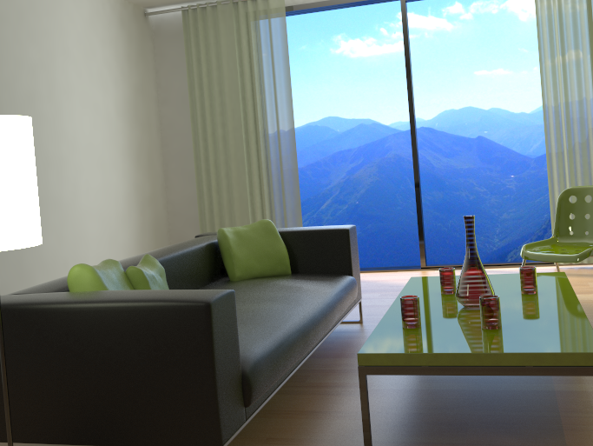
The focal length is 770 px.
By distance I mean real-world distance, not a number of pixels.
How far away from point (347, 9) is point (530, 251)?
9.11 meters

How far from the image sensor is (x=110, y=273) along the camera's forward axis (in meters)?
3.07

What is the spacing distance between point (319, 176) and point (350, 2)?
631cm

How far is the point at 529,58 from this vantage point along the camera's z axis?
12.3 m

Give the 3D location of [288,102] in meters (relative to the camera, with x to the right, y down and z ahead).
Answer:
(-0.07, -1.10, 6.94)

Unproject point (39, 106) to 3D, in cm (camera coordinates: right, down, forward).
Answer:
(-186, -84, 546)

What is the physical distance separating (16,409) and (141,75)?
4.89m

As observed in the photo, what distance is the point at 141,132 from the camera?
7.04m

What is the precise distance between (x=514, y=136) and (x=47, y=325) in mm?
10988

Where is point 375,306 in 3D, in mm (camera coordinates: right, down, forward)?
(547, 576, 5422)

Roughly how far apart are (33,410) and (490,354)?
5.13 feet

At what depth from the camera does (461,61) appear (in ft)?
41.5

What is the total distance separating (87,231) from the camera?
19.8ft

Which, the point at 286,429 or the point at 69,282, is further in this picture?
the point at 286,429

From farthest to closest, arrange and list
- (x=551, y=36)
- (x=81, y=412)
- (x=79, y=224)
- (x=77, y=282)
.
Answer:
(x=551, y=36), (x=79, y=224), (x=77, y=282), (x=81, y=412)

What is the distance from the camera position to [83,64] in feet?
20.0

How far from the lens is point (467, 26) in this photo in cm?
1257

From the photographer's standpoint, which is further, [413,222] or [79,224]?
[413,222]

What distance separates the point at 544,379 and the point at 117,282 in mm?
1903

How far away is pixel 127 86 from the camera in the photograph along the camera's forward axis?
6800mm

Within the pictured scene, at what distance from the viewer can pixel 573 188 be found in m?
4.78

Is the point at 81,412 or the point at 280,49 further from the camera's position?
the point at 280,49

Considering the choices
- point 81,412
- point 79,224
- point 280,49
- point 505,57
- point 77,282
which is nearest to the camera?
point 81,412
